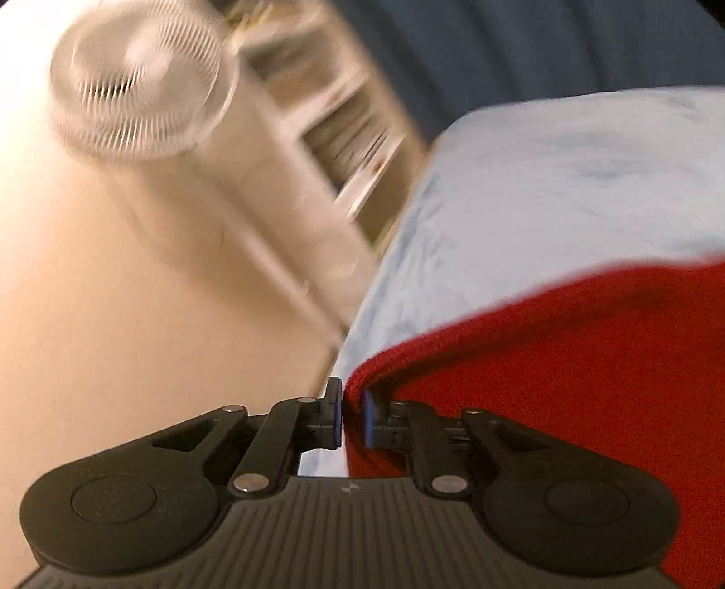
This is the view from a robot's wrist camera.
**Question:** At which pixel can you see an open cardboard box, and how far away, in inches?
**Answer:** open cardboard box not visible

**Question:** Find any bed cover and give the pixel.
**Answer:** 544,181

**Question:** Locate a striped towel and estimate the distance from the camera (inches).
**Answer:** not found

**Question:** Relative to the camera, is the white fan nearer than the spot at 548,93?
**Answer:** yes

